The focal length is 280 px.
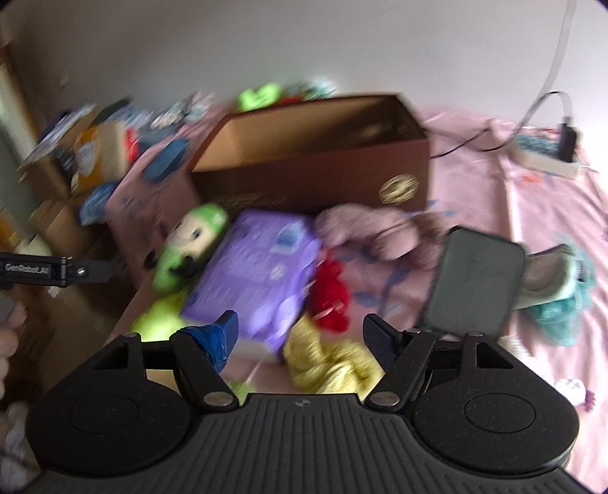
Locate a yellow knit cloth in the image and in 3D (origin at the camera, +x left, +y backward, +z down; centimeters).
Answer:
(327, 361), at (-1.9, -22.8, 9.7)

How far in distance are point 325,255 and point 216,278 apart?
0.407 feet

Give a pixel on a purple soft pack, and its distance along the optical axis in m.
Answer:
(258,274), 0.280 m

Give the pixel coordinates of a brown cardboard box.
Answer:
[315,179]

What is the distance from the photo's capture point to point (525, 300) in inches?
8.62

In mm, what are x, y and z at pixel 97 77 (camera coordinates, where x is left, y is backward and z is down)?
(992, -893, -812)

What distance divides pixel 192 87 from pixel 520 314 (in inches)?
41.78

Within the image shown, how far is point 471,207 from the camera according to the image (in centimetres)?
37.6

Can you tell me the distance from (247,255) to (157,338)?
0.447 ft

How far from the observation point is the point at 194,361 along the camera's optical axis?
7.1 cm

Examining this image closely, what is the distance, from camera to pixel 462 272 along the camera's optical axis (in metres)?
0.190

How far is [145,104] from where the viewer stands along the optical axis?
0.944 m

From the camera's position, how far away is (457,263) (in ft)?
0.626

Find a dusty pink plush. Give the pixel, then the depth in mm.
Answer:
(365, 232), 292 mm

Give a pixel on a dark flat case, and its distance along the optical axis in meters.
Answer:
[475, 281], 0.185 meters

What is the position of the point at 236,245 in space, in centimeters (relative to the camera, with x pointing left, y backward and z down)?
(7.5, -30.8, -0.2)

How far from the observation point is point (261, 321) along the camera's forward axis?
0.802 feet

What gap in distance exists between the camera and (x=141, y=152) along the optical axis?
76.1 centimetres

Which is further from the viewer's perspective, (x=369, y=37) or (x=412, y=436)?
(x=369, y=37)

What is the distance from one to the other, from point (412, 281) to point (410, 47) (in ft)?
1.870

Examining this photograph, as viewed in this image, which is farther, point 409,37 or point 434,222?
point 409,37
